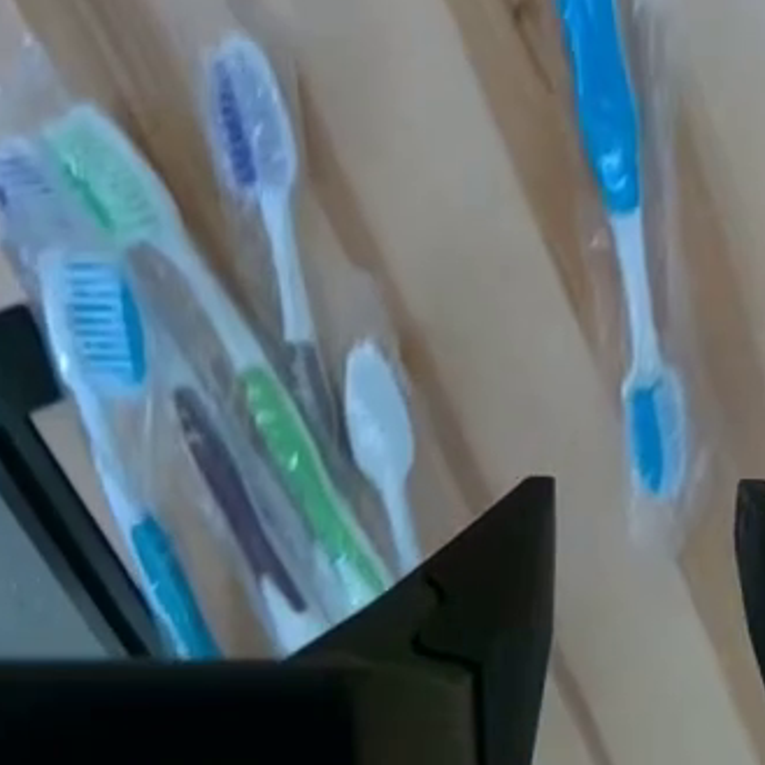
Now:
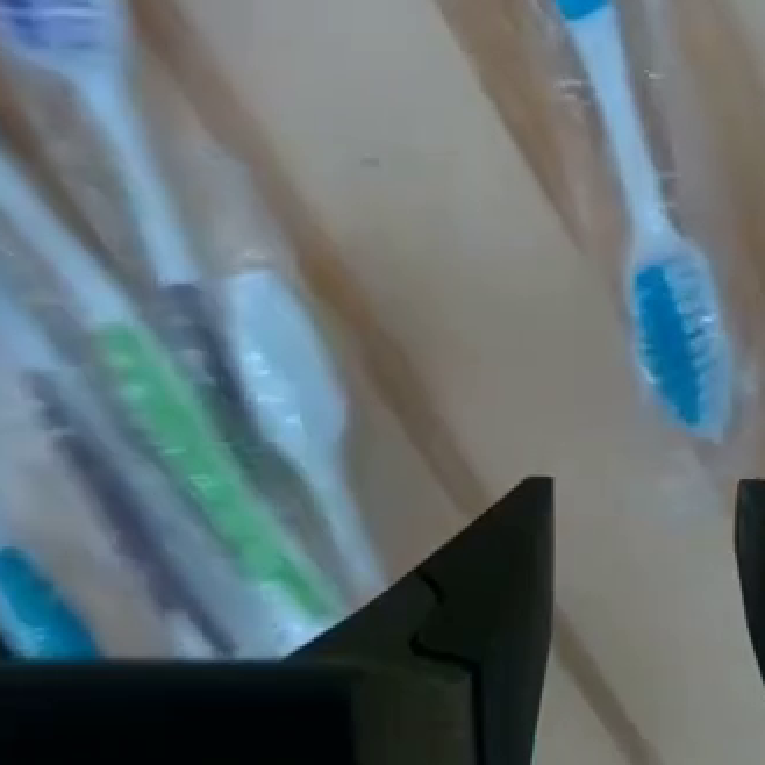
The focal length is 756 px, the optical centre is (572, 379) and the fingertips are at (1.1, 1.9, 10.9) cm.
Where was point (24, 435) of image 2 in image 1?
[173, 436]
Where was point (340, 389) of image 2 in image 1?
[412, 434]
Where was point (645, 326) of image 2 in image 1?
[634, 427]
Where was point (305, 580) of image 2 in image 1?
[370, 564]
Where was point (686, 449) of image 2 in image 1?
[649, 510]
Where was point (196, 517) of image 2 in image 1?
[294, 510]
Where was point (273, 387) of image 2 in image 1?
[366, 428]
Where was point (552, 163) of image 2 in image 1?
[584, 297]
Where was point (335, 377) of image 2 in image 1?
[410, 426]
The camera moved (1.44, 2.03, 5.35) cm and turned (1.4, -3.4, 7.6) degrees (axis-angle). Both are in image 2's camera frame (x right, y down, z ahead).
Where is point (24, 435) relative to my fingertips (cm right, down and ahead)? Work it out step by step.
Match in image 1: (173, 436)
Lens distortion: small
With the camera's turn undone = (173, 436) rotated by (-1.4, 3.4, -7.6) degrees = (239, 501)
Disparity in x = 239 - 24 = 215 px
Pixels from centre = 239 - 572 = -333 px
Depth = (focal length * move right - pixels from centre * move ahead) / disparity = (756 * 1.44 - (-333) * 5.35) / 215 = (1088.64 - (-1781.55)) / 215 = 2870.19 / 215 = 13.3 cm
Right of the camera ≈ -9.8 cm
Down from the camera ≈ 1.0 cm
Offset = (right, down, depth) - fingertips = (-9.8, 1.0, 13.3) - (1.1, 1.9, 10.9) = (-10.9, -0.9, 2.4) cm
Between the fingers? no
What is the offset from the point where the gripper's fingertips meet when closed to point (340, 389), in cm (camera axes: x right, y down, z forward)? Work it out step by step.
Match in image 1: (412, 434)
Lens distortion: small
With the camera's turn undone = (412, 434) rotated by (-1.4, 3.4, -7.6) degrees = (468, 469)
Disparity in x = 468 - 340 = 128 px
Pixels from centre = 468 - 572 = -104 px
Depth = (focal length * move right - pixels from centre * move ahead) / disparity = (756 * 1.44 - (-104) * 5.35) / 128 = (1088.64 - (-556.4)) / 128 = 1645.04 / 128 = 12.9 cm
Right of the camera = (x - centre x) * depth / focal length = (340 - 572) * 12.9 / 756 = -4.0 cm
Down from the camera = (y - centre y) * depth / focal length = (389 - 379) * 12.9 / 756 = 0.2 cm
Offset = (right, down, depth) - fingertips = (-4.0, 0.2, 12.9) - (1.1, 1.9, 10.9) = (-5.1, -1.7, 2.0) cm
Between the fingers? no
